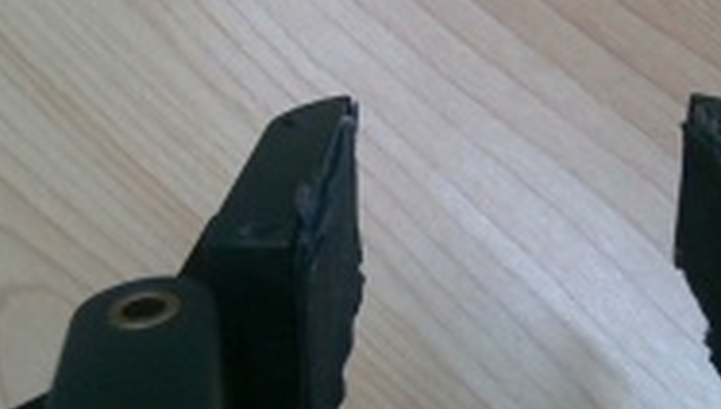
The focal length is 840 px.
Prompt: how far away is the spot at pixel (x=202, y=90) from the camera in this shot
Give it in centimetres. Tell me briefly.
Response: The depth of the spot at pixel (x=202, y=90) is 18.4 cm.

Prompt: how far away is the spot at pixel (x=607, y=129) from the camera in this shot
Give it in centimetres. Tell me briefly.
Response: The depth of the spot at pixel (x=607, y=129) is 16.7 cm.

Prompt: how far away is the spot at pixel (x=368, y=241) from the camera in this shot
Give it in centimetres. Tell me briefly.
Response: The depth of the spot at pixel (x=368, y=241) is 16.6 cm.

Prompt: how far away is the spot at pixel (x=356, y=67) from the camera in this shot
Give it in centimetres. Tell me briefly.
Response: The depth of the spot at pixel (x=356, y=67) is 18.0 cm.

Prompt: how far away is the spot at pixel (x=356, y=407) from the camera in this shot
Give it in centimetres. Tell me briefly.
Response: The depth of the spot at pixel (x=356, y=407) is 15.6 cm.

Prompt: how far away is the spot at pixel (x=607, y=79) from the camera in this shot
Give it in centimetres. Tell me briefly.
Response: The depth of the spot at pixel (x=607, y=79) is 17.1 cm.

